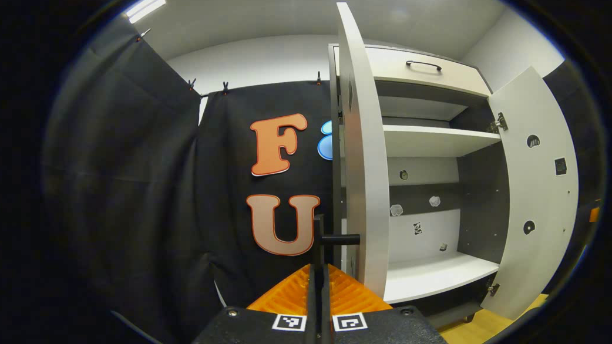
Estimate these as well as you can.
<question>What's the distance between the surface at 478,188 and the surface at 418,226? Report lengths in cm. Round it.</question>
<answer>24</answer>
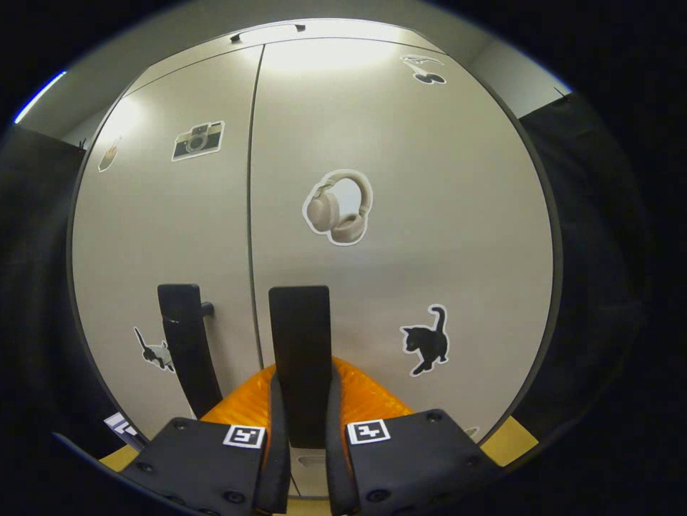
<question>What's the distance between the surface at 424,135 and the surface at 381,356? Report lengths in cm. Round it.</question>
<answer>18</answer>
